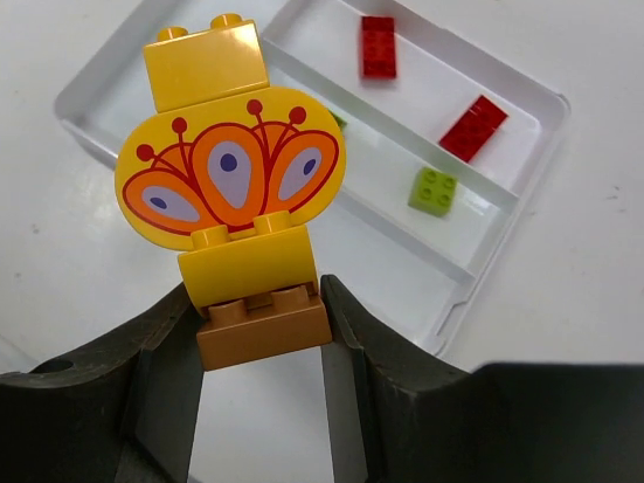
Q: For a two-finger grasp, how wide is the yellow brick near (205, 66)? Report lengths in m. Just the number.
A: 0.02
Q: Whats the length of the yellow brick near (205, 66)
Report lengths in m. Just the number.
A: 0.03
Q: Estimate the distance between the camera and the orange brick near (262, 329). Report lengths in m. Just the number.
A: 0.11
